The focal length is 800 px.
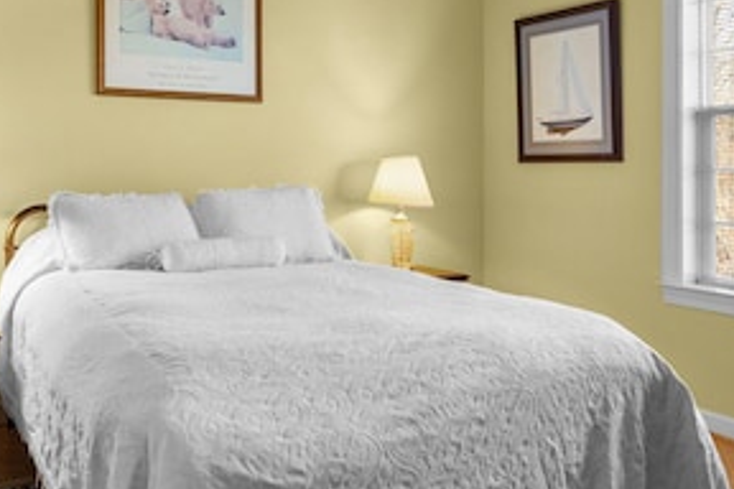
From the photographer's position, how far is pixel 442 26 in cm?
468

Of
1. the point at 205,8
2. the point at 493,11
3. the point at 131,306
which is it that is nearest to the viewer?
the point at 131,306

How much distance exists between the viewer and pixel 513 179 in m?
4.74

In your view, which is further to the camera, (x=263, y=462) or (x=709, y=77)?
(x=709, y=77)

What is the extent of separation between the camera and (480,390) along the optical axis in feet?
6.45

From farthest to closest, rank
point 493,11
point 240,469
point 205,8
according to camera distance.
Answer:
point 493,11
point 205,8
point 240,469

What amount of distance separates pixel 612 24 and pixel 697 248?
3.74 feet

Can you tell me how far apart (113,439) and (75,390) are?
37 centimetres

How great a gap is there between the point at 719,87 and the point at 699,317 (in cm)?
103

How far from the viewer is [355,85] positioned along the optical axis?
438 centimetres

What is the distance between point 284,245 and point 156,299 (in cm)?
102

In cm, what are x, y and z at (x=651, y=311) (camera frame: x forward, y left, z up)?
(404, -131, -30)

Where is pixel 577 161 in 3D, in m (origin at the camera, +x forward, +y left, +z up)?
(4.33, -1.07, 0.45)

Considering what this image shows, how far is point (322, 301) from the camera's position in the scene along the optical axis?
263 centimetres

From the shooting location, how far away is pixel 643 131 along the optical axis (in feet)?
13.1

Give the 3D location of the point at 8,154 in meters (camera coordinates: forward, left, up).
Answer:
(3.35, 1.58, 0.40)

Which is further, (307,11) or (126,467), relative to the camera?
(307,11)

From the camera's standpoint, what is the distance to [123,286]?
271 centimetres

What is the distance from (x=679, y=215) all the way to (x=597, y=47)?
3.06ft

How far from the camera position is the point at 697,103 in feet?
12.6

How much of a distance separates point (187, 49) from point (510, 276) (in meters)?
2.27

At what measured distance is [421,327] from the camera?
7.51 ft
